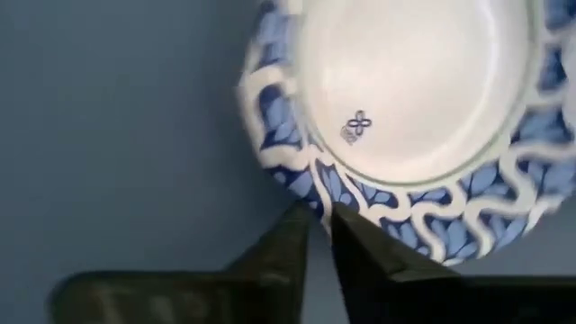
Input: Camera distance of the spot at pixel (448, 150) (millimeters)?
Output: About 149 mm
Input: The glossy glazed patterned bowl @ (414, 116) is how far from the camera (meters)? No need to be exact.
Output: About 0.14 m
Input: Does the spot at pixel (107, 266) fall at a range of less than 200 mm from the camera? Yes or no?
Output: Yes
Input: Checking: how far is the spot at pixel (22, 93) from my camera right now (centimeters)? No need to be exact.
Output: About 11 cm
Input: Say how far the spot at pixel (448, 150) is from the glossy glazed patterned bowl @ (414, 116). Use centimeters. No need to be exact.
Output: About 3 cm
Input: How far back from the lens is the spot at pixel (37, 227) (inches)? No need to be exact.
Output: About 4 in
